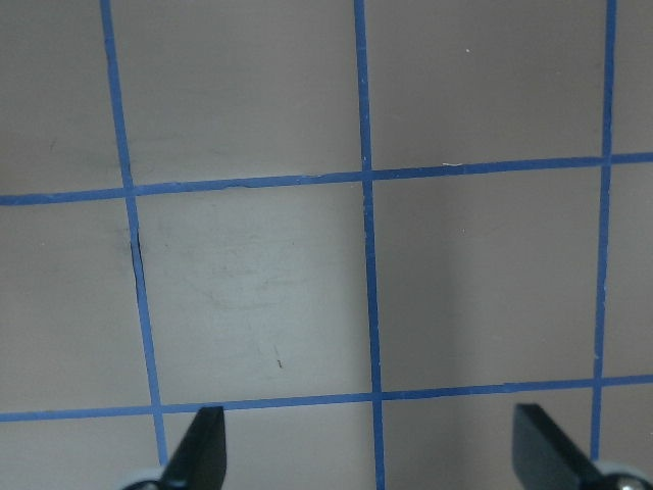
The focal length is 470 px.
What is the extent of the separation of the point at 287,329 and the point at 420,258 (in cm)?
15.9

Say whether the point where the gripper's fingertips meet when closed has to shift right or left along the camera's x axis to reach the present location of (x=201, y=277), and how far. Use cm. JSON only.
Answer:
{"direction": "left", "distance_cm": 14.7}

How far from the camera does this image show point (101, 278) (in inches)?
19.32

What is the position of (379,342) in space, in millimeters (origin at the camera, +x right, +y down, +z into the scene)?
(51, 105, 504)

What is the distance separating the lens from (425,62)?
0.457 m

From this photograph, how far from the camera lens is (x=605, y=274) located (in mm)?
493

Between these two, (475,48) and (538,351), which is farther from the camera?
(538,351)

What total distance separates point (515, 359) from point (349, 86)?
0.335 meters

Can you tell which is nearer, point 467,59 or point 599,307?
point 467,59

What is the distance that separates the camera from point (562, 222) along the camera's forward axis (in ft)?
1.587

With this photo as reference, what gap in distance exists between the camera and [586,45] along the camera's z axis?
1.494ft

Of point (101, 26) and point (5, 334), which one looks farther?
point (5, 334)

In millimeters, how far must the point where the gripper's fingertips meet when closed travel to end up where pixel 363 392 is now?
368

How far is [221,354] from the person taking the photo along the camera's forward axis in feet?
1.658

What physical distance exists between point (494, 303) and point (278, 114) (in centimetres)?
29.6

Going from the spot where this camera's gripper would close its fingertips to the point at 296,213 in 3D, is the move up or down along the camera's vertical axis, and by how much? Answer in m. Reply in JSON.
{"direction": "up", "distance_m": 0.089}

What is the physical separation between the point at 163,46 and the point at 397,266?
31.6 centimetres

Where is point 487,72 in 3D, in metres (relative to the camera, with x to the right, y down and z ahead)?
(0.152, -0.167, 0.459)

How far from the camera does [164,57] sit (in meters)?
0.455

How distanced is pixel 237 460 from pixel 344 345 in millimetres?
180

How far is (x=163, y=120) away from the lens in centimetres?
46.5

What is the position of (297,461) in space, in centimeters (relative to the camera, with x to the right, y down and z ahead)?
(-3.8, 24.3, 52.6)

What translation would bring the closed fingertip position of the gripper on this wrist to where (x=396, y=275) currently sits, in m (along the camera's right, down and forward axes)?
(0.056, -0.026, 0.332)

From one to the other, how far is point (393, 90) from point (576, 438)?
0.428 m

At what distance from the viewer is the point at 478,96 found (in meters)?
0.463
